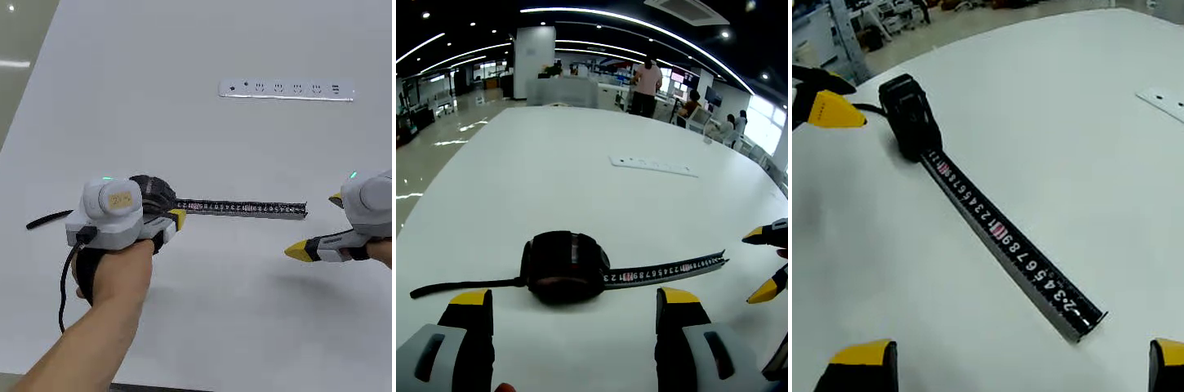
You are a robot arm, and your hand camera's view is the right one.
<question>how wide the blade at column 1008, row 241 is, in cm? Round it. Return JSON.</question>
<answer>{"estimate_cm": 3}</answer>
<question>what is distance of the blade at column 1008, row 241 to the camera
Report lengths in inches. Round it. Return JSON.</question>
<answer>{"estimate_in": 8}</answer>
